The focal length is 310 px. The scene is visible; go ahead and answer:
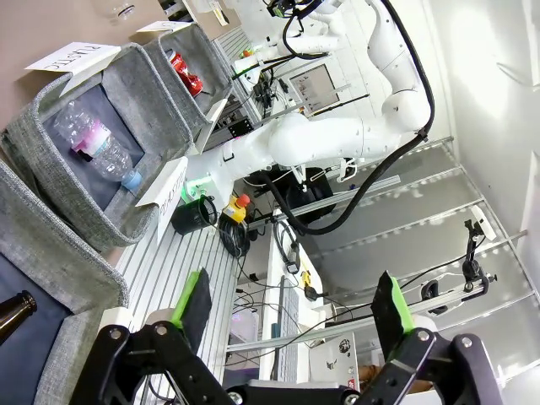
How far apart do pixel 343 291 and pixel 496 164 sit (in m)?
2.07

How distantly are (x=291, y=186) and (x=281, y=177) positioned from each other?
0.10 m

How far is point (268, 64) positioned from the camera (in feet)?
6.53

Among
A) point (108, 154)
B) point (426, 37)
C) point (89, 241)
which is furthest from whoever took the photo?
point (426, 37)

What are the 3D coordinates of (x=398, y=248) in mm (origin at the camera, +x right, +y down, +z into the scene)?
(1341, 433, 2986)

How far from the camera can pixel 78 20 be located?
42.6 centimetres

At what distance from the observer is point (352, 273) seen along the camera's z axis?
3082 millimetres

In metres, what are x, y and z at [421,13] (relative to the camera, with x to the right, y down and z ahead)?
(1.689, -2.155, 2.635)

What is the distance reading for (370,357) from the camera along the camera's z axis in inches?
92.20

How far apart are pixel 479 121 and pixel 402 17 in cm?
142.4

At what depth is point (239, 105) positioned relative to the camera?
1.93 metres

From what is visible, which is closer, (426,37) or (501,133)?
(501,133)

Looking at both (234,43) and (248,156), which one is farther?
(234,43)

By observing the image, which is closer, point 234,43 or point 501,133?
point 234,43

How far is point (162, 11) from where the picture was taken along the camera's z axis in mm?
752

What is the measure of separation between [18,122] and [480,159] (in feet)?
12.30

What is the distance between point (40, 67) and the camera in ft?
0.95

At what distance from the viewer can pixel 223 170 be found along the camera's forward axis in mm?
860

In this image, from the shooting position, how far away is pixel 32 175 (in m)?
0.28

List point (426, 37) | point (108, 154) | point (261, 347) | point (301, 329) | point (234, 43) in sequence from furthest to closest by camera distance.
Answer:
point (426, 37)
point (234, 43)
point (301, 329)
point (261, 347)
point (108, 154)

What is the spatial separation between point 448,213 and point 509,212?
705 mm

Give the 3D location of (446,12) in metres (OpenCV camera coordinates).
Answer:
(1.745, -1.924, 2.217)

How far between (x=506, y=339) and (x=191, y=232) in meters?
2.87
